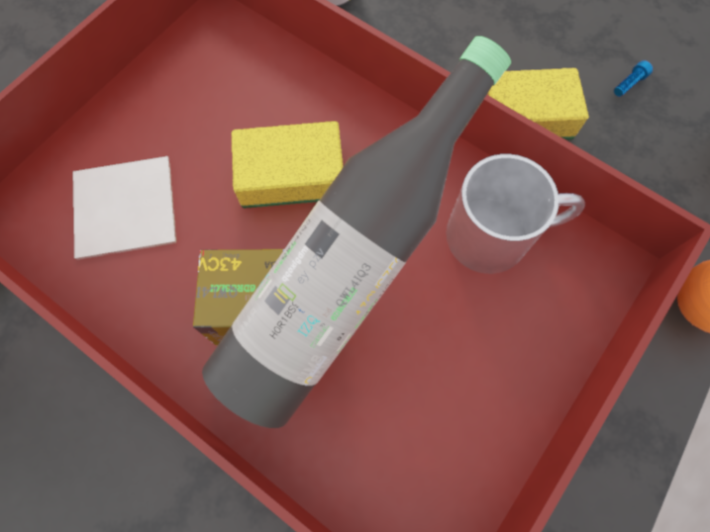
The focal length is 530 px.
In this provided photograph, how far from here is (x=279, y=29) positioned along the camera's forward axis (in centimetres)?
62.2

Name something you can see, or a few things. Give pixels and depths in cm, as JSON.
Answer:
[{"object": "sponge", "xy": [545, 98], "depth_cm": 54.4}, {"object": "bottle", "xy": [347, 253], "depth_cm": 34.6}, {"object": "bolt", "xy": [634, 77], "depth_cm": 58.4}, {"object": "tile", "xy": [123, 208], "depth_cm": 53.8}]

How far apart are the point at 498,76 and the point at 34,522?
512 mm

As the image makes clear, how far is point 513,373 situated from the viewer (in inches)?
19.14

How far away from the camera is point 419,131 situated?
0.354 metres

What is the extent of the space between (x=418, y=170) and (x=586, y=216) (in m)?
0.274

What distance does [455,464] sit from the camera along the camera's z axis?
45.9 cm

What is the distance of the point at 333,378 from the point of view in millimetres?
484

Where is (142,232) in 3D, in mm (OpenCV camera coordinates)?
(-211, -33, 528)

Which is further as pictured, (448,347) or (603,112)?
(603,112)

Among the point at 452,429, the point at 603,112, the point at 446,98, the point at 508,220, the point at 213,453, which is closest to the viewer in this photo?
the point at 446,98

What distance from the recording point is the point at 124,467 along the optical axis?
461mm

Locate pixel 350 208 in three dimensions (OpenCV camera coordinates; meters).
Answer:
(-0.003, -0.038, 0.346)

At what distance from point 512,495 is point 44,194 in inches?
21.18

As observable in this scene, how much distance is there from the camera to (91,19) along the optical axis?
1.754 feet

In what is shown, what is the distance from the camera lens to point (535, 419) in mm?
472

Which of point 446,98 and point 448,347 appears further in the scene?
point 448,347

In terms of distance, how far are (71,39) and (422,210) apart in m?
0.414
